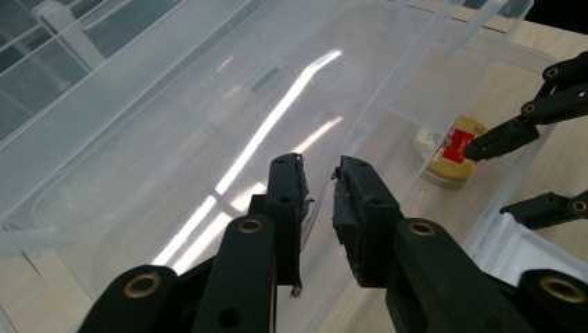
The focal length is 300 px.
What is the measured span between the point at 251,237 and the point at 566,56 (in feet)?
1.46

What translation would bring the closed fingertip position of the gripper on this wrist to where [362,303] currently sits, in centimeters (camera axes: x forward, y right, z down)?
(13.4, 4.7, 10.5)

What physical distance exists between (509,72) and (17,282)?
21.66 inches

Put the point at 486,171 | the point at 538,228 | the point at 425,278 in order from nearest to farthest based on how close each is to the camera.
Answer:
the point at 425,278 → the point at 538,228 → the point at 486,171

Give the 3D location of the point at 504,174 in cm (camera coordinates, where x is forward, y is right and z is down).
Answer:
(27.3, 19.1, 0.7)

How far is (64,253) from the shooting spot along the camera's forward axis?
0.919ft

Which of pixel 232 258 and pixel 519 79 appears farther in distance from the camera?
pixel 519 79

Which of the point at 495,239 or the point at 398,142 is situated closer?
the point at 495,239

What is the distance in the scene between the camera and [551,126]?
0.651ft

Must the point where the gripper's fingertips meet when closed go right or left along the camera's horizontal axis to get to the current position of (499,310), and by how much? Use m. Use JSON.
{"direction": "right", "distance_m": 0.024}

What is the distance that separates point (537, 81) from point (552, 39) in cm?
7.5

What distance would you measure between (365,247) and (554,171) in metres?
0.30

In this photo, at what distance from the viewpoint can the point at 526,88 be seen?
1.076ft

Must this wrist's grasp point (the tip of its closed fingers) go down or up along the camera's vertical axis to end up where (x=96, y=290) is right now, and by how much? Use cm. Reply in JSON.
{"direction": "down", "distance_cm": 10.2}

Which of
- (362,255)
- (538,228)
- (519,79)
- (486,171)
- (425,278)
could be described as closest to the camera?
(425,278)

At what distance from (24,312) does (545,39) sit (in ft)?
2.02

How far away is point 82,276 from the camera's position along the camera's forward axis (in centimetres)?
27.3

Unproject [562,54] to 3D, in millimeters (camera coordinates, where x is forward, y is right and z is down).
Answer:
(344, 308, -129)

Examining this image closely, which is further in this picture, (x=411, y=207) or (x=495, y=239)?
(x=411, y=207)

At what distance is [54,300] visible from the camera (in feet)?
0.88

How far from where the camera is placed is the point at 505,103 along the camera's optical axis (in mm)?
322

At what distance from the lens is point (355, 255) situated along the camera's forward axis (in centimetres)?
8.2

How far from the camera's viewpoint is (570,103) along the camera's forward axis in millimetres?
163

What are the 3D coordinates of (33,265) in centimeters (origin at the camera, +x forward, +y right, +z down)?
(28.3, -24.7, 9.4)

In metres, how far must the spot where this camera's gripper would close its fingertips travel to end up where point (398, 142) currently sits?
0.21

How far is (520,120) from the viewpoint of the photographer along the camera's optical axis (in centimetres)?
18.4
